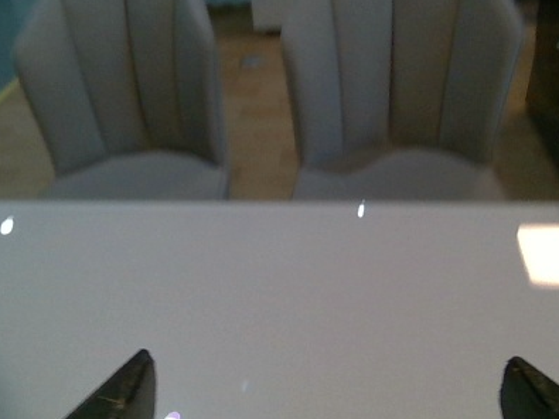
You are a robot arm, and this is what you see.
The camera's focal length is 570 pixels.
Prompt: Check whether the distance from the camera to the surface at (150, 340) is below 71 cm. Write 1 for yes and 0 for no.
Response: 1

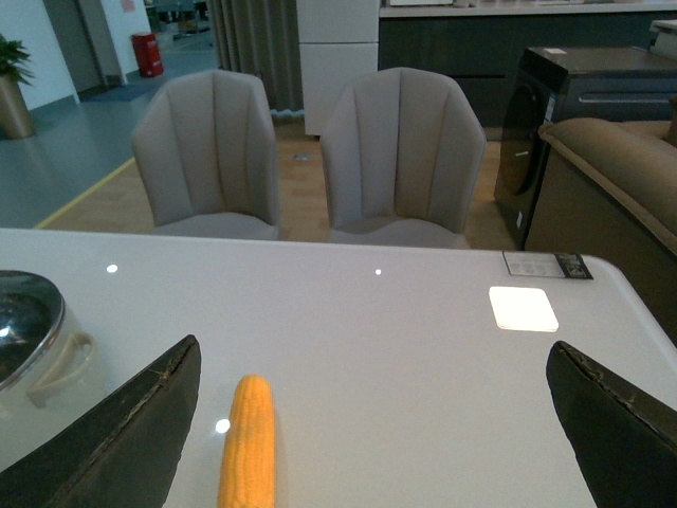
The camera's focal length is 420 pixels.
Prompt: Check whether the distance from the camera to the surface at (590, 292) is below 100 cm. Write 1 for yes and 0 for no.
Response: 1

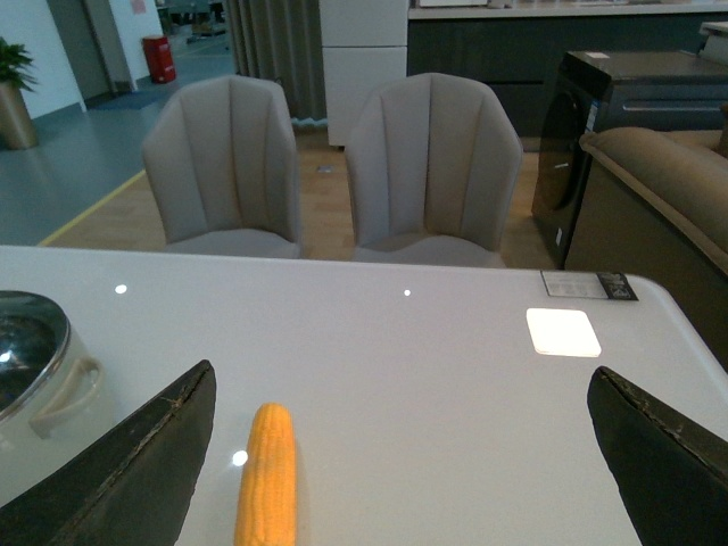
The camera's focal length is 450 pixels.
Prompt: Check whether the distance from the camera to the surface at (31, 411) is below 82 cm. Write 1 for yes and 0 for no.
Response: 1

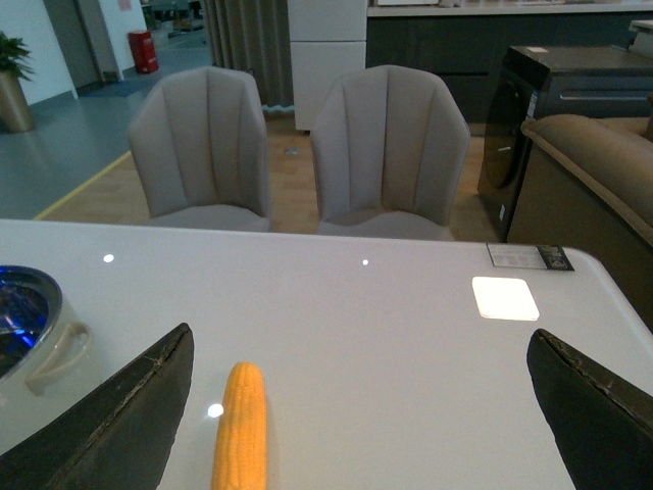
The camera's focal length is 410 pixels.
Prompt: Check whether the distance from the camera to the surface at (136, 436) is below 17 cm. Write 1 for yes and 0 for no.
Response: 1

